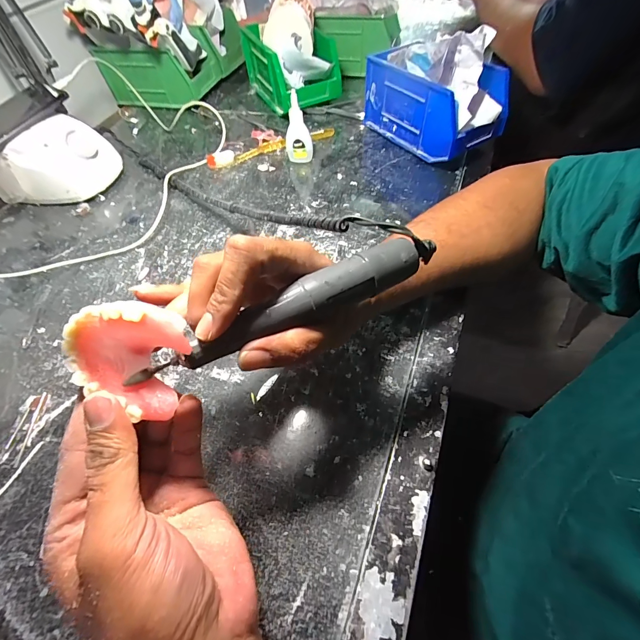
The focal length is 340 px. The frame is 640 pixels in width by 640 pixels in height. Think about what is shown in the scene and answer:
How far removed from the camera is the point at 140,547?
13.6 centimetres

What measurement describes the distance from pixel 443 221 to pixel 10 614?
1.329 feet

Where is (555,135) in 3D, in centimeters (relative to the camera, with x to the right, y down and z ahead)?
(47.1, -37.0, 68.3)

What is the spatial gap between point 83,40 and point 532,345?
4.426 feet

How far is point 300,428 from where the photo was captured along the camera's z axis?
0.265 m

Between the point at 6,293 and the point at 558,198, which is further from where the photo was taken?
the point at 6,293

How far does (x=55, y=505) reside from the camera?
157 mm

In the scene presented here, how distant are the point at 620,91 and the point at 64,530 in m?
0.925

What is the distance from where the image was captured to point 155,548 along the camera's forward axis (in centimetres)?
13.8

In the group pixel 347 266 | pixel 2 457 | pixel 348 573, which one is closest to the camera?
pixel 347 266

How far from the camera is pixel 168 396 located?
0.168 meters

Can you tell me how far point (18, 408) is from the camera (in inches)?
11.18

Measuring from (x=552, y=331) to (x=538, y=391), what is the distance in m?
0.211

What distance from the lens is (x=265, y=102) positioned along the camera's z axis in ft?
1.914

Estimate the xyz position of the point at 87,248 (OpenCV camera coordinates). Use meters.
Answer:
(-0.270, -0.083, 0.397)

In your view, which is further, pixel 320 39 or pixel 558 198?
pixel 320 39

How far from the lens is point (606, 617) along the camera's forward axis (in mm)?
185

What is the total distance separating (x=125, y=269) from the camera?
14.80 inches

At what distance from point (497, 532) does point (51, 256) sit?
21.40 inches

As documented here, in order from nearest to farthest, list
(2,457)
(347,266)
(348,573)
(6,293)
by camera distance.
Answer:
1. (347,266)
2. (348,573)
3. (2,457)
4. (6,293)

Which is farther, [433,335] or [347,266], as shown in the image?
[433,335]

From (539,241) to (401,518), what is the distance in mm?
263

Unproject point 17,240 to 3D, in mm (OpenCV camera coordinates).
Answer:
(-367, -96, 414)
